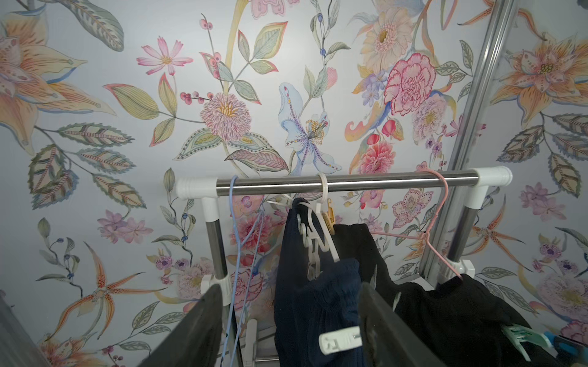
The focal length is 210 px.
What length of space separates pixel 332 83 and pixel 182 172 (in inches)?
15.32

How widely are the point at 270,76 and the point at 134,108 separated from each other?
0.863ft

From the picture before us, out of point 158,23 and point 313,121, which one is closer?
point 158,23

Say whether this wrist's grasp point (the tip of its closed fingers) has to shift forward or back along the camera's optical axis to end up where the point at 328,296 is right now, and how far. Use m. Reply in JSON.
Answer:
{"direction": "forward", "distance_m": 0.137}

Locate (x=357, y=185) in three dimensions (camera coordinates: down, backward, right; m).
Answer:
(0.008, -0.286, 0.092)

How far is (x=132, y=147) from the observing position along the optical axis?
0.393m

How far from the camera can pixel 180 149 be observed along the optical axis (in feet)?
1.392

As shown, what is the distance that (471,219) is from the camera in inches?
12.48

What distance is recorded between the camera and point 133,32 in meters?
0.341

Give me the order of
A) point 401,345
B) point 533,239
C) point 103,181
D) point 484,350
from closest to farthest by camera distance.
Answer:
point 401,345, point 484,350, point 103,181, point 533,239

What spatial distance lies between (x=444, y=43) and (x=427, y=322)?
24.95 inches

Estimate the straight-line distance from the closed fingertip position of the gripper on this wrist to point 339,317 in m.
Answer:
0.169

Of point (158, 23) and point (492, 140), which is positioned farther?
point (492, 140)

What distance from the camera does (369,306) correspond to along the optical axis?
0.082 m

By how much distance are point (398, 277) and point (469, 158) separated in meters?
0.504

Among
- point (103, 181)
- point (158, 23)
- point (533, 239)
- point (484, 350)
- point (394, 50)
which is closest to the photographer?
point (484, 350)

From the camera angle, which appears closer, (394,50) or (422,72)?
(394,50)

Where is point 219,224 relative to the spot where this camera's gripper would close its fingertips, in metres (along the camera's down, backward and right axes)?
(0.011, -0.203, -0.104)

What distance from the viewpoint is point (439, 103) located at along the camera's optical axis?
618mm

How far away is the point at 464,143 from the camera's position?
67.4cm

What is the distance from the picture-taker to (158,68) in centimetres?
36.8

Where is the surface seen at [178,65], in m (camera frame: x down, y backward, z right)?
(-0.195, -0.377, -0.206)

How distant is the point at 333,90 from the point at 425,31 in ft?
0.945

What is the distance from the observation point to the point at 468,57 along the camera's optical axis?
1.946ft

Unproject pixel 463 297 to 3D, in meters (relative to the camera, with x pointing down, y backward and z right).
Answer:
(0.151, -0.279, 0.234)

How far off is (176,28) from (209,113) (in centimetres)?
13.9

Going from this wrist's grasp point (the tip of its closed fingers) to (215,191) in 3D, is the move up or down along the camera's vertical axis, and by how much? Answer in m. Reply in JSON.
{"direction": "up", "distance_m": 0.035}
